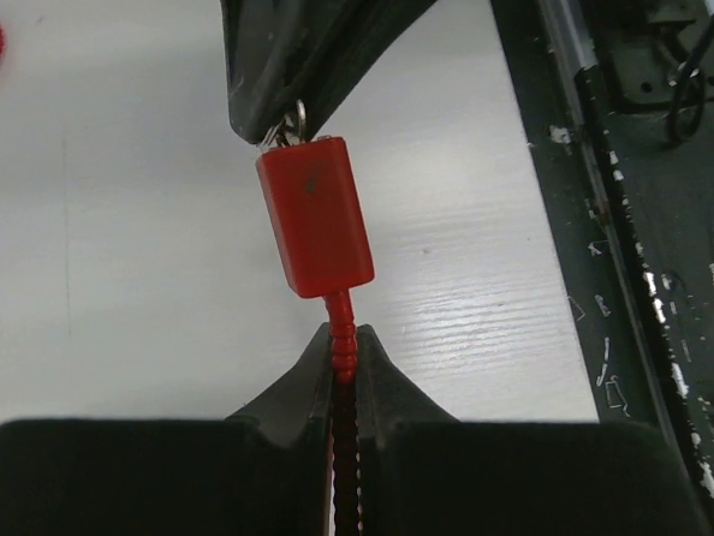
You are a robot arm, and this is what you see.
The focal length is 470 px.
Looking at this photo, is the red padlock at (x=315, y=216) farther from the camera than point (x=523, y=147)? No
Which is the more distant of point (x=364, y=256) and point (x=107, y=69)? point (x=107, y=69)
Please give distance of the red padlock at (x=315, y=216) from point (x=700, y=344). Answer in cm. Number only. 23.3
